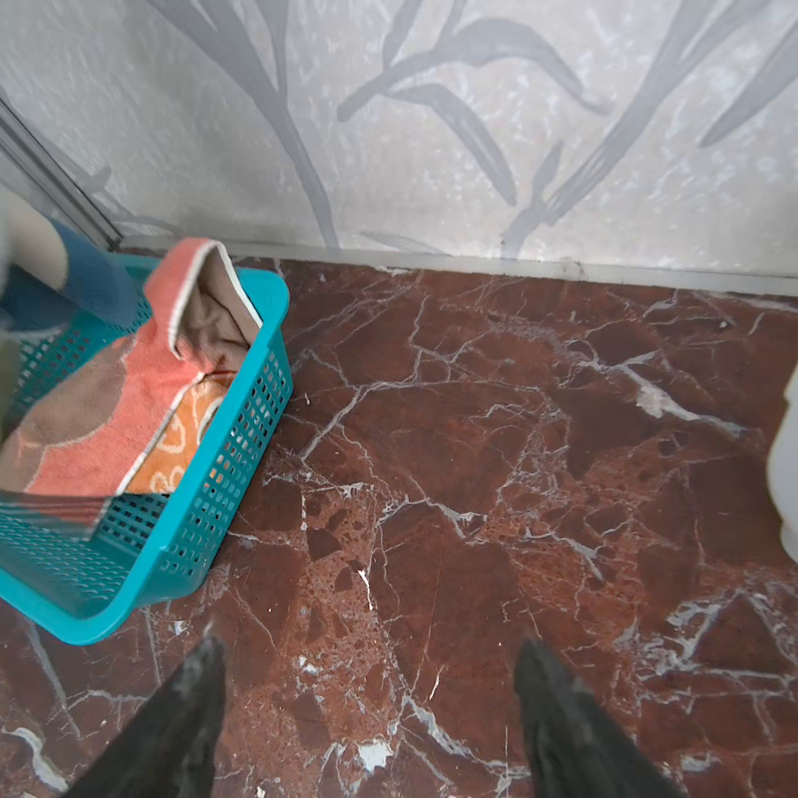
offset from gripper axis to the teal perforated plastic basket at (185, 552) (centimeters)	12.4 to the left / 14.6 down
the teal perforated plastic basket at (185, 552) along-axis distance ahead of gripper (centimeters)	17.9
